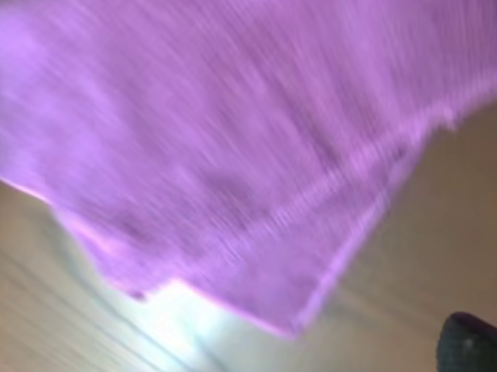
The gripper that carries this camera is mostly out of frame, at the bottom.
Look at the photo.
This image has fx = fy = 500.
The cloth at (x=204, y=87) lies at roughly 25.4 centimeters from the camera.
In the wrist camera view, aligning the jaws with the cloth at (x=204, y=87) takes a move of 0.7 centimeters to the right and 0.4 centimeters up.
